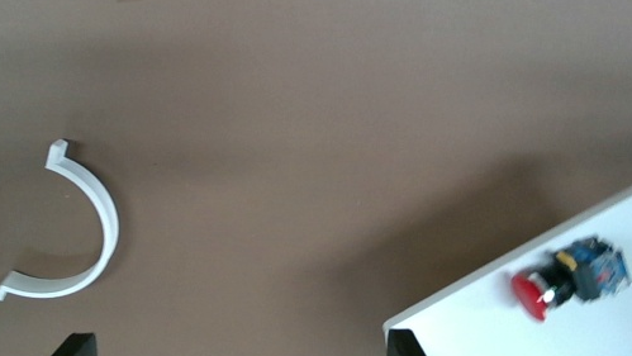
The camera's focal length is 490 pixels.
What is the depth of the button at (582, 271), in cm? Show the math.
True span ≈ 8.8 cm
Endpoints: (516, 296), (624, 256)
Span in pixels = √((624 - 516)² + (296 - 256)²) = 115 px
Distance from the camera = focal length · true span / span in pixels = 490 · 8.8 / 115 = 37.5 cm
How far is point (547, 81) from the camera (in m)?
0.489
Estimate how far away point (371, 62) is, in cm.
47.9
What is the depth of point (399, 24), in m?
0.469
